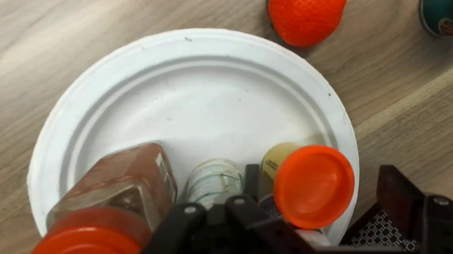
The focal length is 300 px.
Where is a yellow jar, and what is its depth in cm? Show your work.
Location: (314, 186)
Edge pixels: (302, 228), (311, 145)
Apparent size = √((311 − 302)² + (228 − 145)²) = 83 px
Actual size ≈ 4.7 cm
Depth = focal length × actual size / apparent size = 300 × 4.7 / 83 = 17.0 cm
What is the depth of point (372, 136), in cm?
24.3
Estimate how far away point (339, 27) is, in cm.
21.5
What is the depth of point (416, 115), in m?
0.245
